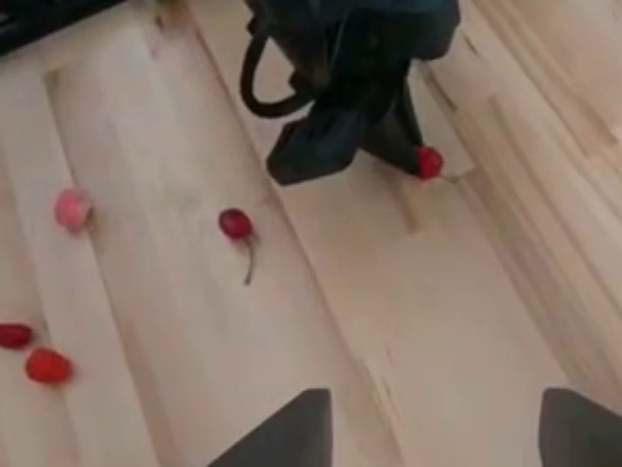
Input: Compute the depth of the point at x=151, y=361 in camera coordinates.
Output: ~467 mm
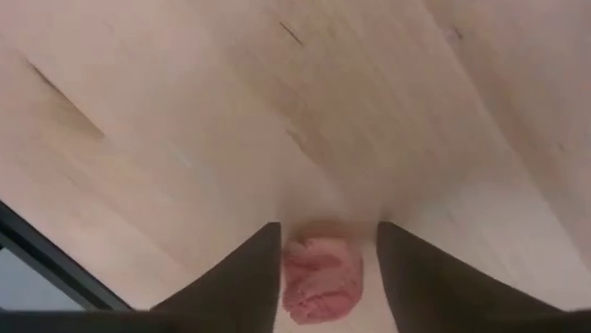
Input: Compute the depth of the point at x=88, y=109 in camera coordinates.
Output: ~104 mm
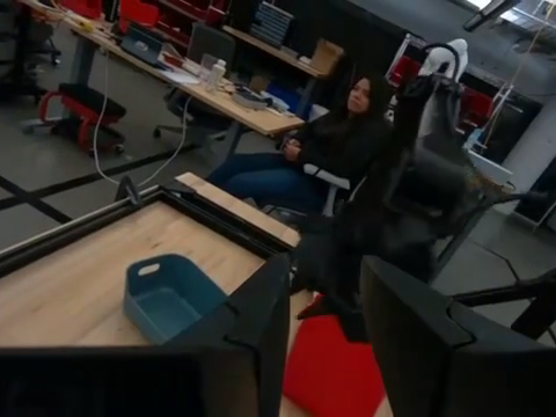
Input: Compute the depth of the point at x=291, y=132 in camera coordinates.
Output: ~2192 mm
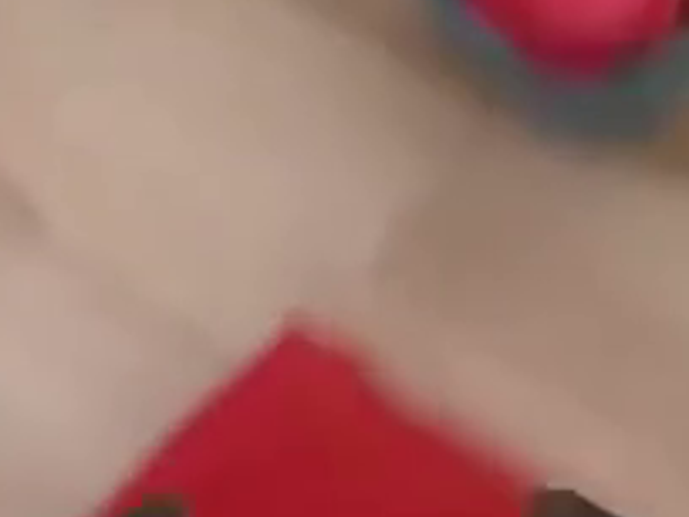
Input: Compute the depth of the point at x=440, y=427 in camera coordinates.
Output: ~337 mm
